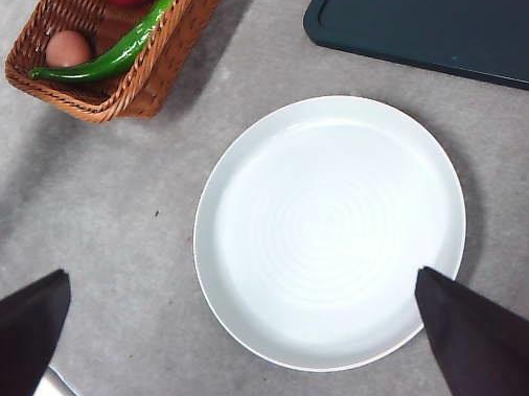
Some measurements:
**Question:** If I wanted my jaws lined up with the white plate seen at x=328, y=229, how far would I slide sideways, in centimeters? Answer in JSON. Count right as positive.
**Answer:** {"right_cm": 5.8}

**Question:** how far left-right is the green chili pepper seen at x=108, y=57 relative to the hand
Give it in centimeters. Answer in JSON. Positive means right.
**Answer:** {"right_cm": -12.7}

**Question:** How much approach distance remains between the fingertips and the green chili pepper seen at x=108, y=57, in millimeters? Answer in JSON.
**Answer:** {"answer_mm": 352}

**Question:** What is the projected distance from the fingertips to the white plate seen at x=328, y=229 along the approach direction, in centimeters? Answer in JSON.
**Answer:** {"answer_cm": 17.9}

